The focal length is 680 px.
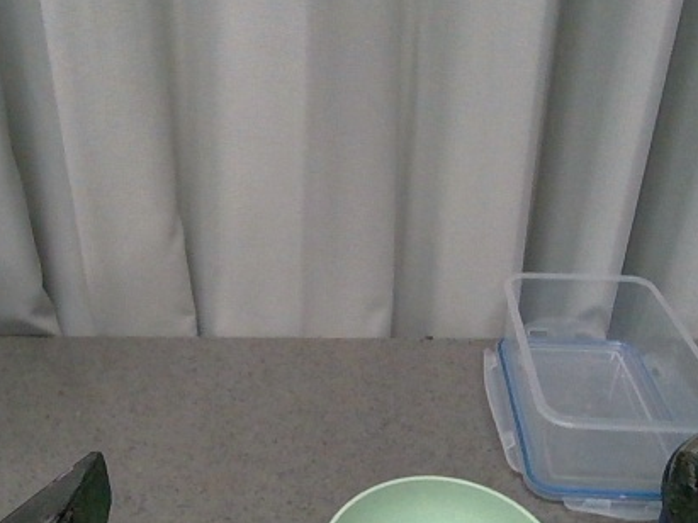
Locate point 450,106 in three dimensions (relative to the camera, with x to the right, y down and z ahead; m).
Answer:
(0.083, -0.126, 0.570)

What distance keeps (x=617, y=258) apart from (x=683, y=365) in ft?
0.455

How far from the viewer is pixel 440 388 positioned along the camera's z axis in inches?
23.02

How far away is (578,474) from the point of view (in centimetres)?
45.8

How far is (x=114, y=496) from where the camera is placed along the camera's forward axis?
1.514ft

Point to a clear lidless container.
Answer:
(607, 386)

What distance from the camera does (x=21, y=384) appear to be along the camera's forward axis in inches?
22.82

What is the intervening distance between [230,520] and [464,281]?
31.2 centimetres

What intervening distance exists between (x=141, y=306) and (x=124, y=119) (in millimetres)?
179

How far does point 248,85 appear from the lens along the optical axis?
21.47 inches

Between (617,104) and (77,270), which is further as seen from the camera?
(77,270)

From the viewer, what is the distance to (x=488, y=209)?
60.5 cm

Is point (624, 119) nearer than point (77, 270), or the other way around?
point (624, 119)

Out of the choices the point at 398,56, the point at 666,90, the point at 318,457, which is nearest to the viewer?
the point at 318,457

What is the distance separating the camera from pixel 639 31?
54.8 centimetres

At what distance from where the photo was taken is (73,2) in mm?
510

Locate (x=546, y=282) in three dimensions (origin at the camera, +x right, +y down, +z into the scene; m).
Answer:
(0.180, 0.020, 0.629)

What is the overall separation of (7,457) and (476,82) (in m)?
0.471
